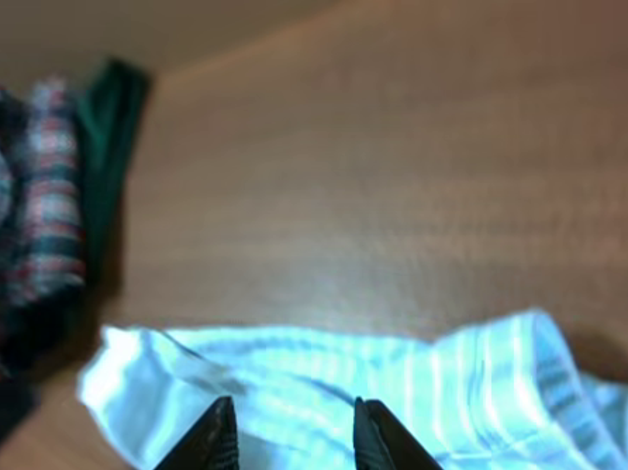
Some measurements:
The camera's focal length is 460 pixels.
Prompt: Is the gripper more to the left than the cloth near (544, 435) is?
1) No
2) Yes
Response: 2) Yes

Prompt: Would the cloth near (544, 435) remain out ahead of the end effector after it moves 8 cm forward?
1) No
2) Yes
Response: 1) No

